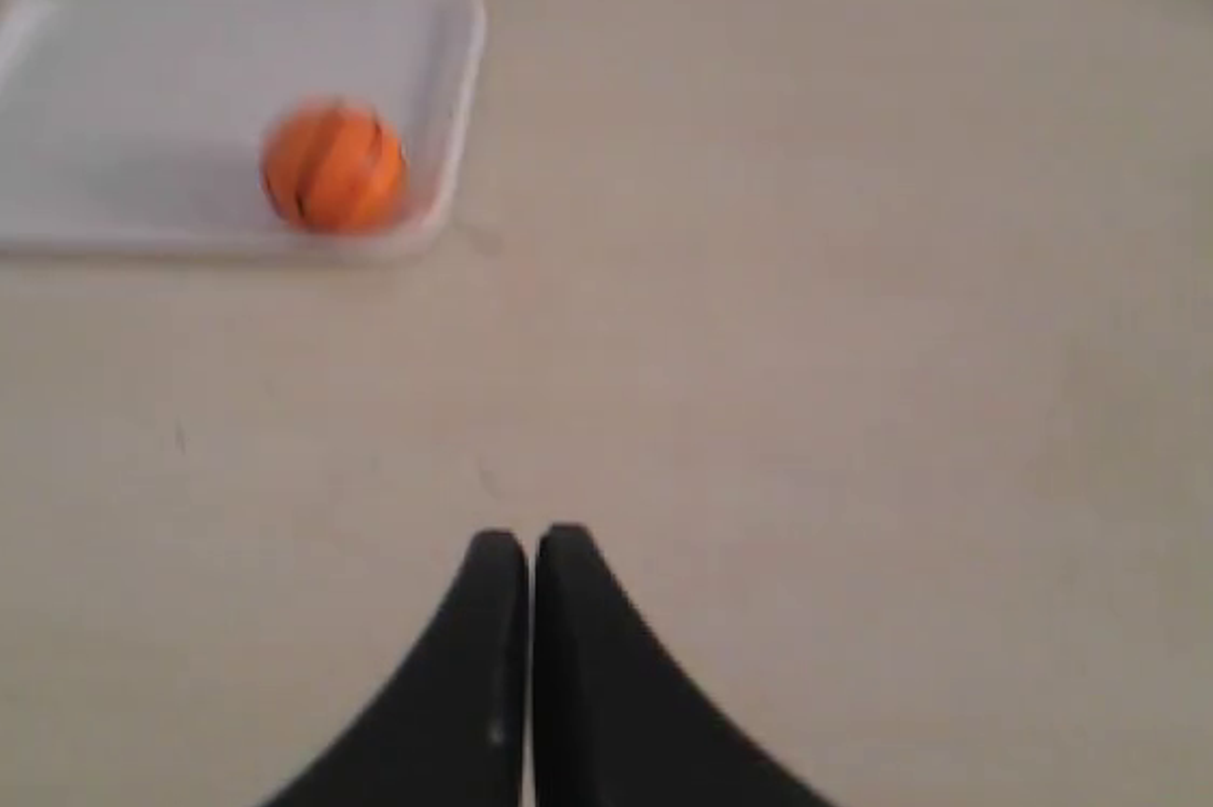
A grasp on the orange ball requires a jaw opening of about 6 centimeters.
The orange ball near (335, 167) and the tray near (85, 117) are 21 centimeters apart.
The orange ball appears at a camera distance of 43 centimeters.
